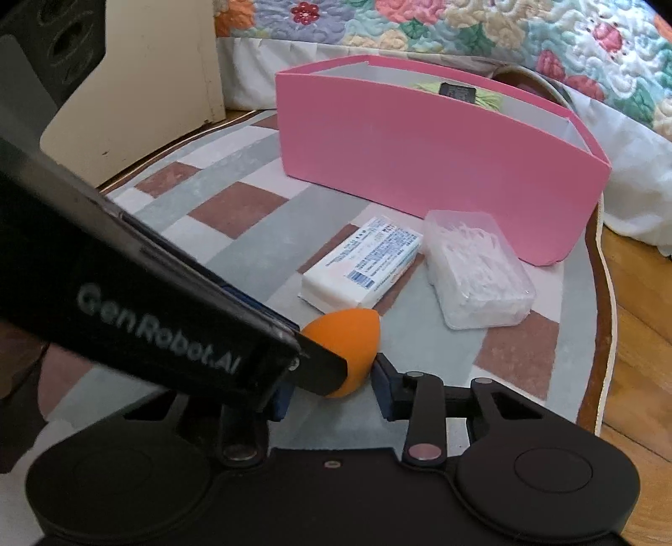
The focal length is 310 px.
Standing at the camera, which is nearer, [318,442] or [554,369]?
[318,442]

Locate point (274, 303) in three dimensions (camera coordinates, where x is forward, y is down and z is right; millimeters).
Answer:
(198, 9, -39)

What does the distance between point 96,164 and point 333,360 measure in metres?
0.405

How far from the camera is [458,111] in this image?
17.4 cm

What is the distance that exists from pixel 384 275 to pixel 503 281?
76 mm

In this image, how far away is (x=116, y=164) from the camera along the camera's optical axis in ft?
1.057

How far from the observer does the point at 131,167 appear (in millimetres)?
345

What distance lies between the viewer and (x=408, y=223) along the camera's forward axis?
0.254m

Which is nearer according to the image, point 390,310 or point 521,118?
point 390,310

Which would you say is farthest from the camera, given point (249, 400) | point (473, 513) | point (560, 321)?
point (560, 321)

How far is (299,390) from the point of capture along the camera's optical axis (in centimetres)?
15.9

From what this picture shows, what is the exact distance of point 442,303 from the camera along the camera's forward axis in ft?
0.625

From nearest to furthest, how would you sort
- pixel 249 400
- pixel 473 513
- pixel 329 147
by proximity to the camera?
1. pixel 473 513
2. pixel 249 400
3. pixel 329 147

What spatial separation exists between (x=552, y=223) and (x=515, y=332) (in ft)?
0.289

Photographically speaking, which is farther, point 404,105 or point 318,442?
point 404,105

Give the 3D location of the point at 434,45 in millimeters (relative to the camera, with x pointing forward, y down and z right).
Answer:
(341, -363, 148)

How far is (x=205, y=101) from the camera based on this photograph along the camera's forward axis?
1.308ft

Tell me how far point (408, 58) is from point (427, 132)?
0.305 metres

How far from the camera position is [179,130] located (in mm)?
386

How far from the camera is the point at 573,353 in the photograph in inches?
6.72

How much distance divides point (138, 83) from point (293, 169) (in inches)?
10.72

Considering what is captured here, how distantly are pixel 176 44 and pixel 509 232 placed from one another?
47.8cm

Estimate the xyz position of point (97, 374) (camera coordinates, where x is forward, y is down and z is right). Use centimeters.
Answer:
(15.5, 5.6, -15.6)
